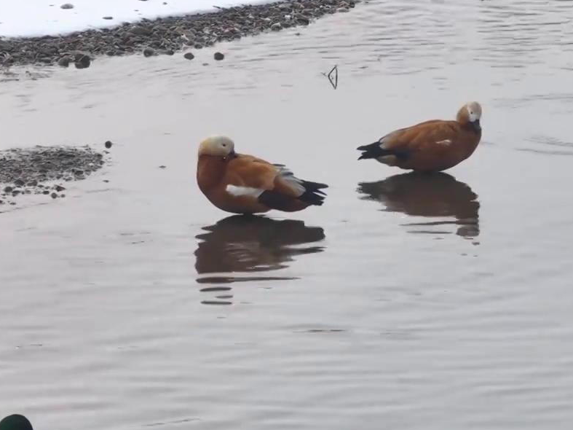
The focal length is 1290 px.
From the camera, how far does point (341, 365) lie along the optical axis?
6.71 meters

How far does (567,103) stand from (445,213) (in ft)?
12.2

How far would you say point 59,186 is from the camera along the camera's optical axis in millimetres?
10215

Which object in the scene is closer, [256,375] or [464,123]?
[256,375]

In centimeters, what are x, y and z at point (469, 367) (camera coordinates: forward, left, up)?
(661, -94, -78)

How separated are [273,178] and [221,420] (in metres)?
3.65

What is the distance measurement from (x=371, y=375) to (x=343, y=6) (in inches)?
507

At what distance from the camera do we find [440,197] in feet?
34.2

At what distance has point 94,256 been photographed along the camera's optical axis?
8.66 meters

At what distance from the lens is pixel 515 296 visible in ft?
25.2

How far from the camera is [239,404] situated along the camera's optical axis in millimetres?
6286

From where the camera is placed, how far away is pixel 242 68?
14863 millimetres

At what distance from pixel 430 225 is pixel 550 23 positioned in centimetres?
839

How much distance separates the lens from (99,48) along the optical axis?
15762 mm

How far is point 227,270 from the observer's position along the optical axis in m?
8.53

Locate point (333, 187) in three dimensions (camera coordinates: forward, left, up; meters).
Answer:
(10.41, -0.38, 0.22)

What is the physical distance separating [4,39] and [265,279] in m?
8.74

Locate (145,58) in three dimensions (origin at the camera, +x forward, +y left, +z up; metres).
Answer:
(15.47, 1.68, 1.86)

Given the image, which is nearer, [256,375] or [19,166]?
[256,375]

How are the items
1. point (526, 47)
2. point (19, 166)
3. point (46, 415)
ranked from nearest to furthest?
1. point (46, 415)
2. point (19, 166)
3. point (526, 47)

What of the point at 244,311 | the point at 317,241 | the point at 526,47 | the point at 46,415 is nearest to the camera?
the point at 46,415

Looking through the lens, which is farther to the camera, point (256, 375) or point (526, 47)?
point (526, 47)

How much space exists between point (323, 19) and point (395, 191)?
25.8ft
